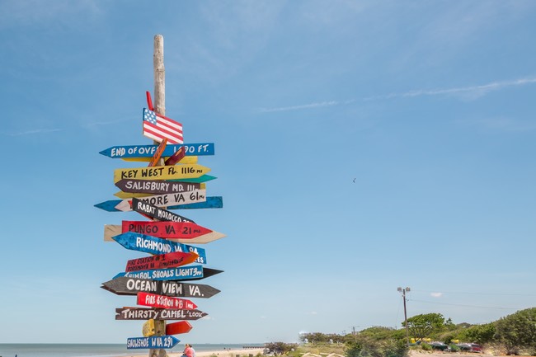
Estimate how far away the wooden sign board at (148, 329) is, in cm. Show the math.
Endpoints: (148, 319), (148, 336)
Actual span: about 31.0 cm
Span in the image = 336 - 319 = 17 px
Focal length: about 500 px
Depth = focal length * actual span / span in the image = 500 * 31.0 / 17 = 911.8 cm
